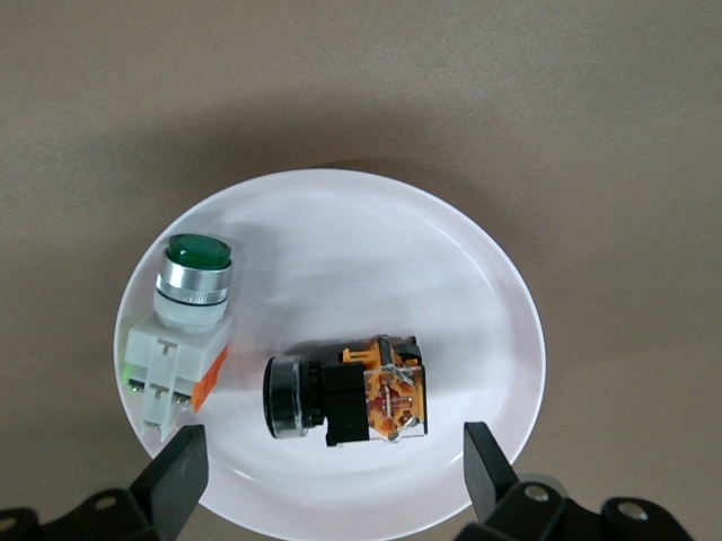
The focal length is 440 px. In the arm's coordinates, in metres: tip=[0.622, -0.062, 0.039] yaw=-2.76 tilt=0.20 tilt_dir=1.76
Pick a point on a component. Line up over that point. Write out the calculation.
Component: pixel (367, 388)
Where the gripper would land: (338, 401)
Gap right in the image ≈ 0.011 m
Gap up in the image ≈ 0.004 m
Image right, in the arm's axes = (cos(yaw), sin(yaw)) = (cos(-2.76), sin(-2.76)) = (-0.928, -0.372)
Image up, in the arm's axes = (-sin(yaw), cos(yaw)) = (0.372, -0.928)
Move = gap right * image right + gap up * image up = 0.011 * (-0.928, -0.372) + 0.004 * (0.372, -0.928) = (-0.009, -0.008) m
New position = tip + move = (0.622, -0.062) + (-0.009, -0.008) = (0.613, -0.070) m
Length of the move = sqrt((-0.009)^2 + (-0.008)^2) = 0.012 m
Lined up to begin with (within 0.02 m)? 0.012 < 0.02, so yes
